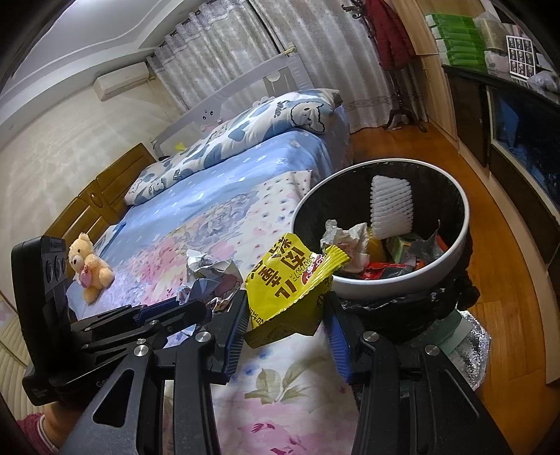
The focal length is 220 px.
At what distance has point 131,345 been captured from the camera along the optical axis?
0.318ft

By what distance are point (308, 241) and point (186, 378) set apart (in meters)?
0.223

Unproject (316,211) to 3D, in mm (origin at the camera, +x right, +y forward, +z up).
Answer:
(44, 287, 38)

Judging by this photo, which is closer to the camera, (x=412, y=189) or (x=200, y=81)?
(x=412, y=189)

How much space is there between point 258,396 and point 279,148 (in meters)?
0.733

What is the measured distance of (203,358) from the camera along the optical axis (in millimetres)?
64

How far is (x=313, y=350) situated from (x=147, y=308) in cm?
14.7

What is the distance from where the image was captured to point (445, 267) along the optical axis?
0.442 ft

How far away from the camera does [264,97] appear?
4.588ft

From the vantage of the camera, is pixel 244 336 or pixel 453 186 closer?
pixel 244 336

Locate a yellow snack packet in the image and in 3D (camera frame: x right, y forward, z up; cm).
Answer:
(286, 280), at (0.1, 10.5, -2.0)

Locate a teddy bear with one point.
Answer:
(87, 266)

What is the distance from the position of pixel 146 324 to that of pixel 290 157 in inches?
24.83

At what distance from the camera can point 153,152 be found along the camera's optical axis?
2119 millimetres

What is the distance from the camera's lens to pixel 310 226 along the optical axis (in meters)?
0.277

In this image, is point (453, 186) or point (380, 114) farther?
point (380, 114)

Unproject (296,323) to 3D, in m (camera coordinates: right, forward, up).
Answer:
(0.006, 0.105, -0.043)

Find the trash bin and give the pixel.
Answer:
[451, 256]

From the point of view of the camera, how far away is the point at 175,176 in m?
1.343

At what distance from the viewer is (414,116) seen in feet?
4.968
